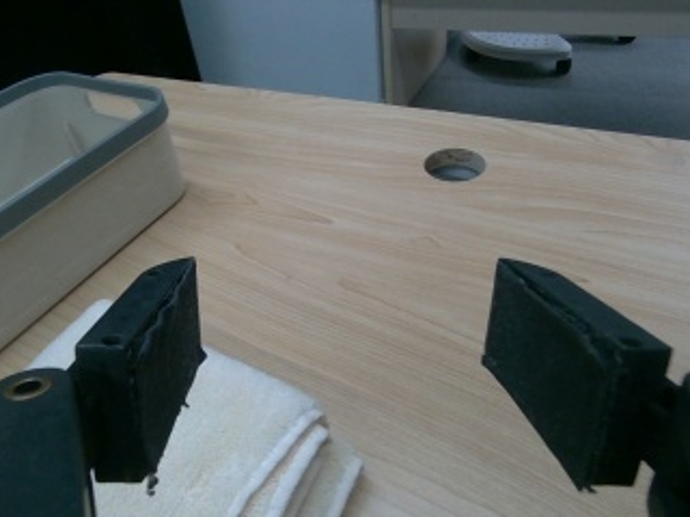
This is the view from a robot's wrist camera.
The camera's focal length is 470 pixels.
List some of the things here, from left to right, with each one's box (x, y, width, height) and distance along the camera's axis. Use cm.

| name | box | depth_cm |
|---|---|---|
| folded white towel | [32, 299, 330, 218] | 19.2 |
| office chair base | [461, 32, 110, 43] | 167.3 |

